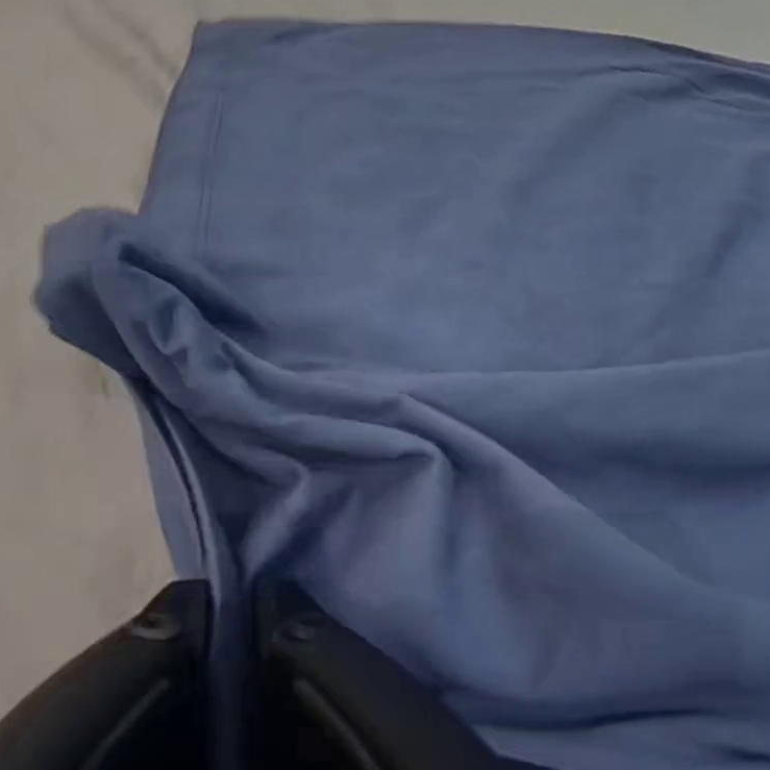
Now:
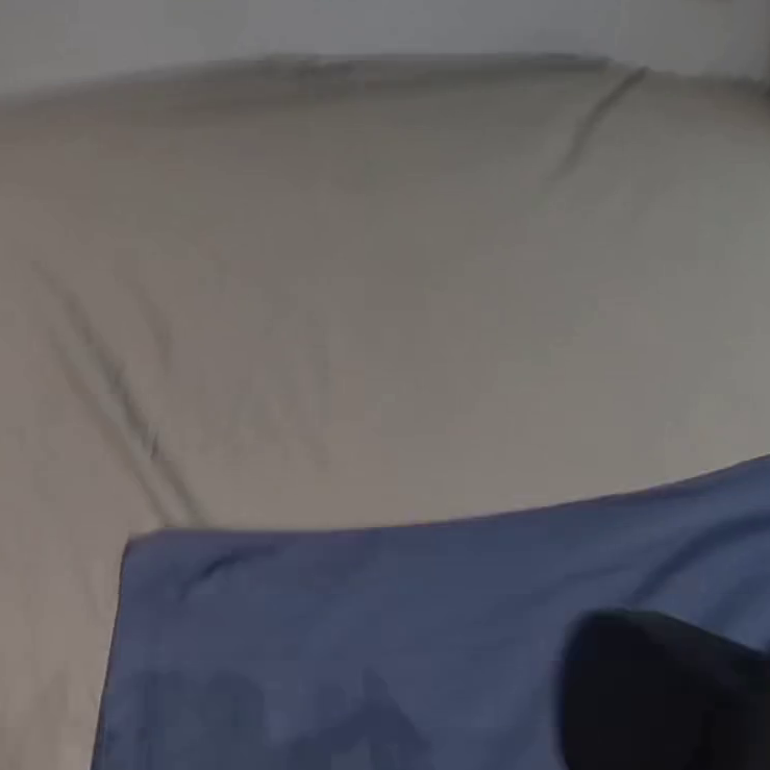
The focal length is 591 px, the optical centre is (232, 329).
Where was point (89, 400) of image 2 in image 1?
[105, 47]
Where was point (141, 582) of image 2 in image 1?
[162, 193]
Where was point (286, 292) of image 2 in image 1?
out of view
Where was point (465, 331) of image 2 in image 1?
[548, 14]
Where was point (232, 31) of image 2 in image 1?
out of view
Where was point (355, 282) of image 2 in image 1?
out of view
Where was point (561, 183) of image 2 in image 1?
out of view
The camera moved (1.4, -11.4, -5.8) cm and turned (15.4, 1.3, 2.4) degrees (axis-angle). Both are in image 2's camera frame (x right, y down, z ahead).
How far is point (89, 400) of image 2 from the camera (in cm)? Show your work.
In image 1: (105, 47)
Lens distortion: too large to triangulate
Depth ≈ 38.0 cm
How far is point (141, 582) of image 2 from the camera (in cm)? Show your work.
In image 1: (162, 193)
Lens distortion: too large to triangulate
Depth ≈ 26.8 cm
